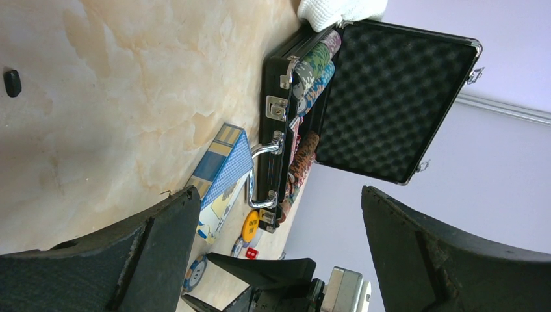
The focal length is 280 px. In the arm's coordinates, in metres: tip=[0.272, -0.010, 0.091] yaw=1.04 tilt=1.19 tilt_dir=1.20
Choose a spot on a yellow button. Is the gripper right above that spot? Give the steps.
Yellow button: at (250, 225)
Spot straight below the gripper: (151, 152)
Gap right in the picture ≈ 0.123 m
Gap up in the picture ≈ -0.249 m
Picture right, in the arm's axes = (cos(yaw), sin(yaw)) = (cos(1.04), sin(1.04)) = (0.506, 0.862)
Picture up, in the arm's axes = (-sin(yaw), cos(yaw)) = (-0.862, 0.506)
Move = gap right · picture right + gap up · picture up = 0.123 · (0.506, 0.862) + (-0.249) · (-0.862, 0.506) = (0.277, -0.020) m
New position = tip + move = (0.272, -0.010) + (0.277, -0.020) = (0.549, -0.030) m
Distance to move = √(0.277² + (-0.020)²) = 0.278 m
Lined up (within 0.02 m)? 0.278 ≥ 0.02, so no
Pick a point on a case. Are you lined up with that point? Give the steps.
Case: at (390, 91)
Spot straight below the gripper: (151, 152)
Gap right in the picture ≈ 0.386 m
Gap up in the picture ≈ -0.122 m, ignoring height (the point only appears above the landing spot because of the viewpoint)
Picture right, in the arm's axes = (cos(yaw), sin(yaw)) = (cos(1.04), sin(1.04)) = (0.506, 0.862)
Picture up, in the arm's axes = (-sin(yaw), cos(yaw)) = (-0.862, 0.506)
Move = gap right · picture right + gap up · picture up = 0.386 · (0.506, 0.862) + (-0.122) · (-0.862, 0.506) = (0.300, 0.271) m
New position = tip + move = (0.272, -0.010) + (0.300, 0.271) = (0.572, 0.261) m
Distance to move = √(0.300² + 0.271²) = 0.404 m
Lined up (within 0.02 m)? 0.404 ≥ 0.02, so no
